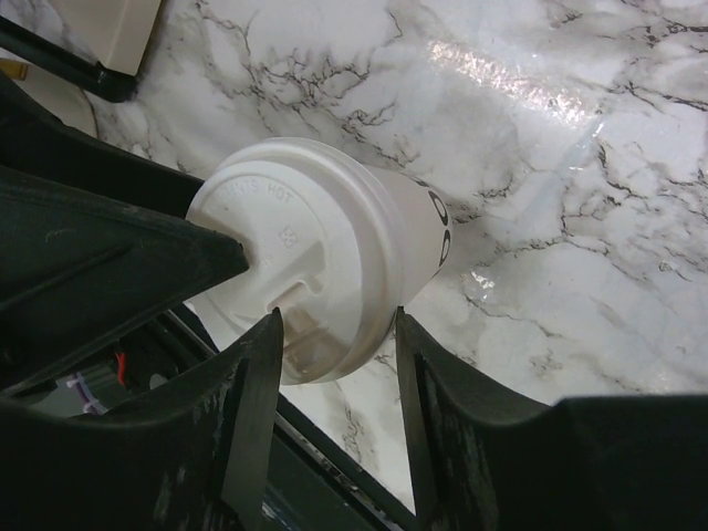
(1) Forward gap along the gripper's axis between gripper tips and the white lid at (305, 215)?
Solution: Still 0.020 m.
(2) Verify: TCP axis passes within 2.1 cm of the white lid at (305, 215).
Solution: no
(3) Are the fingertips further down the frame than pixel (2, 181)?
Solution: Yes.
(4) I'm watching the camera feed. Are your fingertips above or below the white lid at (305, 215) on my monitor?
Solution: The fingertips appear below the white lid at (305, 215) in the camera image.
